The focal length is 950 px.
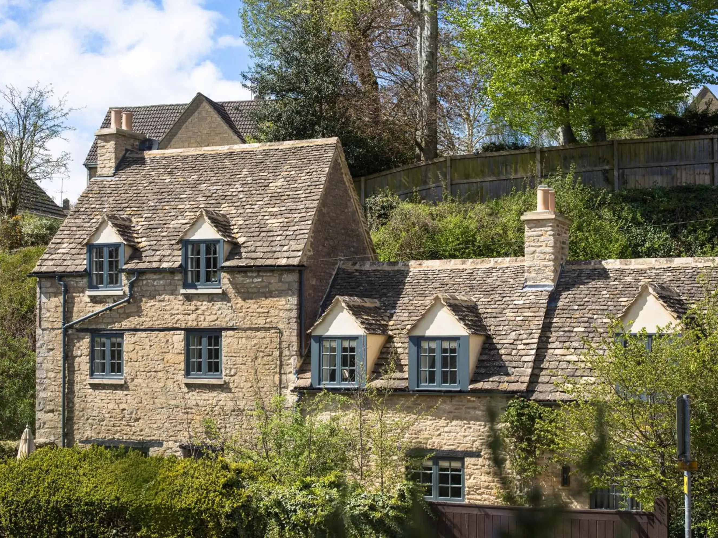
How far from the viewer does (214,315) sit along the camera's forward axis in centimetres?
2151

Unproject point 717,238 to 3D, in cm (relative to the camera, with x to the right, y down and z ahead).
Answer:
(983, -85, 2609)

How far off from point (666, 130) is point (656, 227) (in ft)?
18.2

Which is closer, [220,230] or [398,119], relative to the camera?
[220,230]

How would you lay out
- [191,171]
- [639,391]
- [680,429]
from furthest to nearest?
1. [191,171]
2. [639,391]
3. [680,429]

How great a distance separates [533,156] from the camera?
29599 mm

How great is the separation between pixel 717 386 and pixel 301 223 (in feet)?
33.0

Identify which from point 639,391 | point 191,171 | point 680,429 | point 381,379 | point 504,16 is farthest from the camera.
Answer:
point 504,16

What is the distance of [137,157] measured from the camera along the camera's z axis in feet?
84.6

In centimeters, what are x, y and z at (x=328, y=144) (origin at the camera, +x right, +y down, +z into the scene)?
(-76, -310, 2361)

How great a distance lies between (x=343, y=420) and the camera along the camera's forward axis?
1948 centimetres

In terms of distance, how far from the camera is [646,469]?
48.6ft

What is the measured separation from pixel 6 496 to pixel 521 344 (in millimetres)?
10168

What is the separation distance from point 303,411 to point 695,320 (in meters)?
8.19

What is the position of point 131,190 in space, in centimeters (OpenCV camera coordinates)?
(-586, -203, 2451)

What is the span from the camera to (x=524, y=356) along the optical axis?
1899cm

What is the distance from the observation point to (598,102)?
28.9 meters

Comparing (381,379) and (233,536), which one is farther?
(381,379)

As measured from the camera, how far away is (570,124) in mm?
30726

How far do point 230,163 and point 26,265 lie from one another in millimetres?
11763

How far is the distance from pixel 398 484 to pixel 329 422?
6.58 ft

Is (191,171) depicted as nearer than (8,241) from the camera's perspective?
Yes

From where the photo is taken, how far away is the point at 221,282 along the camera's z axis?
2148cm
